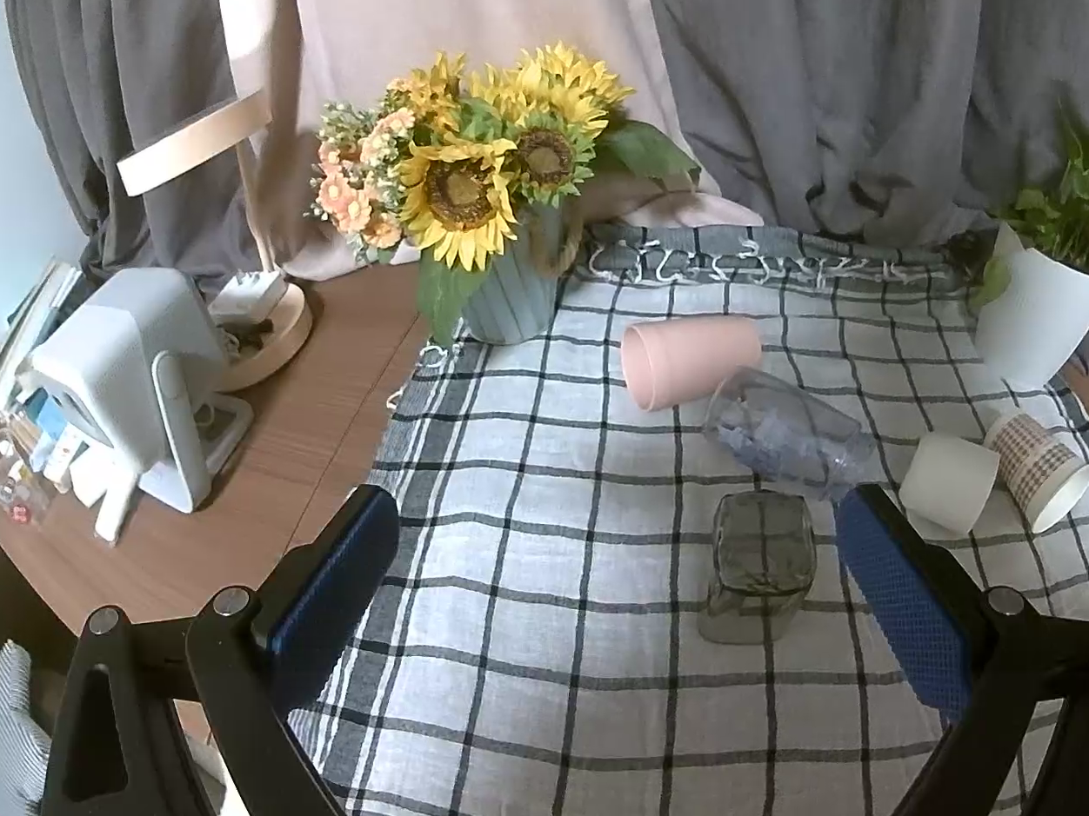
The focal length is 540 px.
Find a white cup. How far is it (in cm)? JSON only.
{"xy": [950, 482], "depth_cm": 31.6}
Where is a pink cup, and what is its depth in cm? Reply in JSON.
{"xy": [674, 361], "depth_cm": 41.5}
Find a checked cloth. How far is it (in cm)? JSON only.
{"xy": [524, 706], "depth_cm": 26.3}
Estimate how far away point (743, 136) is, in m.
0.58
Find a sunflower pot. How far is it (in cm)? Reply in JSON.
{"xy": [515, 301], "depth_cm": 49.1}
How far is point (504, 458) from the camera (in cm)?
41.6
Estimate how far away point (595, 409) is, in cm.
45.6
